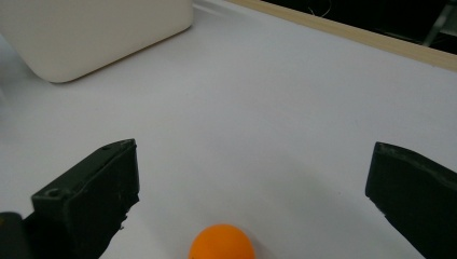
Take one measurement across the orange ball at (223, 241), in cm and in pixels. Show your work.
Real size ≈ 3.3 cm
Endpoints: (193, 241), (250, 241)
Size in the image = 250 − 193 = 57 px
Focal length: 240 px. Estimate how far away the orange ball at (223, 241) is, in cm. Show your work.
Depth = focal length × real size / size in the image = 240 × 3.3 / 57 = 13.9 cm
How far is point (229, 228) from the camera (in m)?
0.140
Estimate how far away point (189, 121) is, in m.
0.245
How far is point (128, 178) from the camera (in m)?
0.070
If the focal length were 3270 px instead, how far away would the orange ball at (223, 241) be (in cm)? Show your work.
Depth = focal length × real size / size in the image = 3270 × 3.3 / 57 = 189.3 cm
